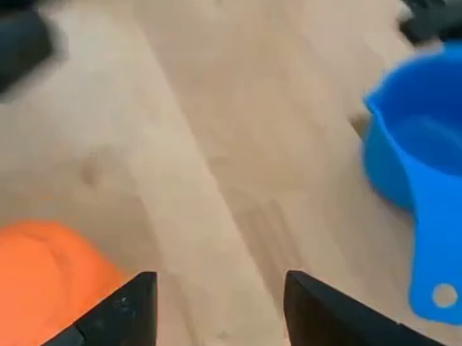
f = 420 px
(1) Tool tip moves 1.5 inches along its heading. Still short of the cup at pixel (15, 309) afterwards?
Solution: Yes.
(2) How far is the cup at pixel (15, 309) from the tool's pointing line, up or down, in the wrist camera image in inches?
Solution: 2.4 inches down.
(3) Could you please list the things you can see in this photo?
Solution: I can see a blue cup with a handle, a rounded orange object, black gripper fingers, other dark objects near the top corners, and a wooden surface.
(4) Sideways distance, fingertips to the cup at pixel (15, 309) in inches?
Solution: 3.9 inches to the left.
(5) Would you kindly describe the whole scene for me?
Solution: The photo looks down at a light wooden surface, with the two black fingers of a gripper reaching in from the bottom edge. A blue cup-like item with a hole in its handle is on the right, and a rounded orange object is partly in view at the lower left. Blurry dark shapes also appear near the top corners.
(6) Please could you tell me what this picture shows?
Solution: It shows a close view from a gripper over a pale wooden surface, with a blue cup-like item on one side and a smooth orange object on the other.
